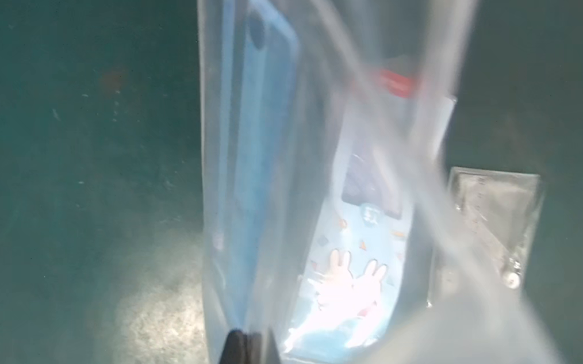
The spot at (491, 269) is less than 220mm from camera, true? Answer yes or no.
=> no
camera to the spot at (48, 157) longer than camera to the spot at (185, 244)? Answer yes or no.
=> no
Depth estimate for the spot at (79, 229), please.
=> 257mm
